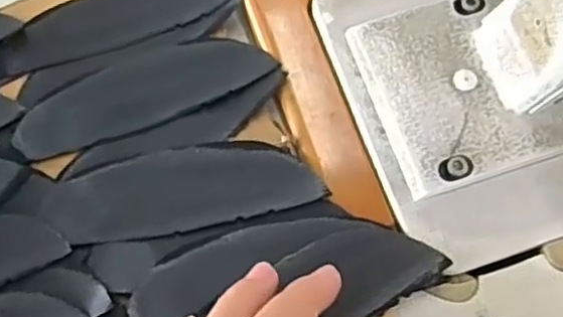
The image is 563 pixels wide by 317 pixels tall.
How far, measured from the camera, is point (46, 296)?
0.314 meters

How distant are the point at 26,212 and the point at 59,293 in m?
0.049

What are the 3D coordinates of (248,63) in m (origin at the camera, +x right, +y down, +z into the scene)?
(-0.018, -0.051, 0.365)

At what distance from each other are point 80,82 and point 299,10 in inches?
5.07

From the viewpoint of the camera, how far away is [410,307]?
312mm

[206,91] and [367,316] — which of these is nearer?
[367,316]

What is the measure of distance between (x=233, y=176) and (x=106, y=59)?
0.107 m

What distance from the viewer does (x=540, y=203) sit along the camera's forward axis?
328 millimetres

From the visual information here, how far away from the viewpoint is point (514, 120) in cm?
33.5

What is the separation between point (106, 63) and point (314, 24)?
4.71 inches

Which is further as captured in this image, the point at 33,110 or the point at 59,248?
the point at 33,110

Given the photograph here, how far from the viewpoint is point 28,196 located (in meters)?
0.342

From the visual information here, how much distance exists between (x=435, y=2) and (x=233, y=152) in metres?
0.136

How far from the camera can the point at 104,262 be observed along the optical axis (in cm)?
32.2

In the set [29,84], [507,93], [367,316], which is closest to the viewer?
[367,316]

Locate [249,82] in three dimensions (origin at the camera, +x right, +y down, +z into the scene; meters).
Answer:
(-0.017, -0.041, 0.363)

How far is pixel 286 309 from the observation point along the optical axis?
0.207 metres

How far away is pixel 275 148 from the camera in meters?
0.348

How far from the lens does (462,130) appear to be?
33.3cm

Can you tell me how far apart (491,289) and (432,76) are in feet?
0.363

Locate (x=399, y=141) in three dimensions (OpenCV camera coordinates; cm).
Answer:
(6.0, -0.9, 33.8)

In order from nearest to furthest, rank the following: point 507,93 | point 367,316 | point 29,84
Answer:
point 367,316, point 507,93, point 29,84

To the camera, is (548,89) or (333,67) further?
(333,67)
